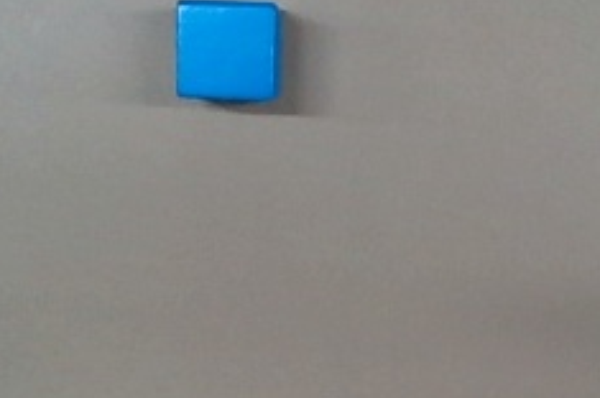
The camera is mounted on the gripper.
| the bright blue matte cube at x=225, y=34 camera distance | 50 cm. |
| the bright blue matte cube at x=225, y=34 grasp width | 5 cm. |
